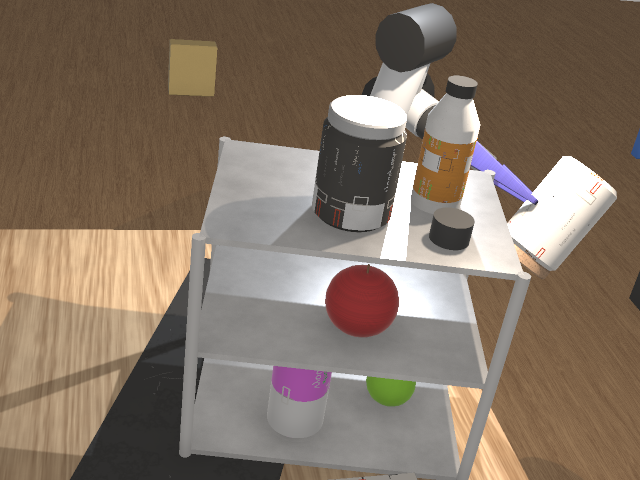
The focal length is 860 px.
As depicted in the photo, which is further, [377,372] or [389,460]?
[389,460]

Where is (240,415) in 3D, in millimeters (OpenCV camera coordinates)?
(-94, 207, 1009)

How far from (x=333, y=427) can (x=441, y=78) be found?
3190 mm

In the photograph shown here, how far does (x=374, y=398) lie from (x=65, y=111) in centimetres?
244.9

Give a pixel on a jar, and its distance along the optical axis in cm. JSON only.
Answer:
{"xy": [359, 163], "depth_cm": 80.7}

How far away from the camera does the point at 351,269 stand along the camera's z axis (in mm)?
920

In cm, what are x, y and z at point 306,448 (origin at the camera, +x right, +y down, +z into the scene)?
(-1.5, 23.8, 97.8)

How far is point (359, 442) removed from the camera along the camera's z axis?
99.7 centimetres

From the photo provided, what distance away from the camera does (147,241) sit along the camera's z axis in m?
1.316

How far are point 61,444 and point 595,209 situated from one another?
27.56 inches

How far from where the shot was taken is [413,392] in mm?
1045

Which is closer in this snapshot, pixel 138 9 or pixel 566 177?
pixel 566 177

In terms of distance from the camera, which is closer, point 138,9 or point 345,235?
point 345,235

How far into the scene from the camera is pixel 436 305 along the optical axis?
3.311ft

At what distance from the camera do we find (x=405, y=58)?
1.131 metres

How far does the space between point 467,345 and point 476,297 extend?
154.3 cm

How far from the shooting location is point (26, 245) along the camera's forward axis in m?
1.265

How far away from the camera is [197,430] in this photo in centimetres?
98.0
